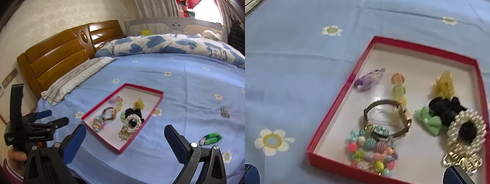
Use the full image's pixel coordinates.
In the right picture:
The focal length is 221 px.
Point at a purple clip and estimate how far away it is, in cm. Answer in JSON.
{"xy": [370, 79], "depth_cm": 33.1}
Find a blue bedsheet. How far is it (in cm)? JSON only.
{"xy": [276, 69], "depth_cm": 38.1}
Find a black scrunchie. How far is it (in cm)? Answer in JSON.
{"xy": [447, 107], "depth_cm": 28.6}
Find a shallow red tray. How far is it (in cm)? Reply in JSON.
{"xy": [337, 104], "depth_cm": 29.3}
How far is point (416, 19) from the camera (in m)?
0.521
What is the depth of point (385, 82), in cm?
35.6
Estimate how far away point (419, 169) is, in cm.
24.5
